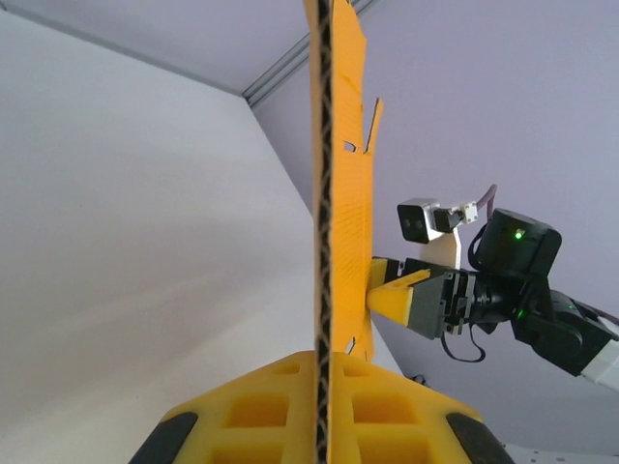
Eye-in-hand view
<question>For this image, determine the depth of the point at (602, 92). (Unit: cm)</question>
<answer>61.8 cm</answer>
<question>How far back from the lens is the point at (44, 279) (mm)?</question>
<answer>302 mm</answer>
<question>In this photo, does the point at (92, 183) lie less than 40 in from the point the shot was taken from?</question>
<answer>Yep</answer>
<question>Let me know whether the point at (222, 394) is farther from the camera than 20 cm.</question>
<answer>Nope</answer>
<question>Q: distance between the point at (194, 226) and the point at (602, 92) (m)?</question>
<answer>0.681 m</answer>
